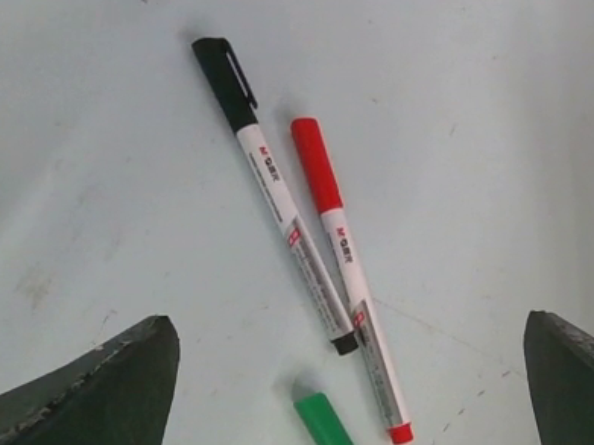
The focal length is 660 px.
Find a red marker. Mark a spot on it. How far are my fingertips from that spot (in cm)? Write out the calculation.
Where the fingertips would meet: pixel (348, 332), depth ~ 14.9 cm
Red marker: pixel (316, 167), depth ~ 27.8 cm
Ahead = object depth - fingertip depth = 27.8 - 14.9 = 12.9 cm
Right of the fingertips ~ -1.5 cm
Down from the fingertips ~ -5.3 cm
Distance = sqrt(ahead**2 + right**2 + down**2) = sqrt(12.9**2 + (-1.5)**2 + (-5.3)**2) = 14.0 cm
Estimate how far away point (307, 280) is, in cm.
26.4
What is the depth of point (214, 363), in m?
0.237
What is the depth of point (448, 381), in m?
0.291
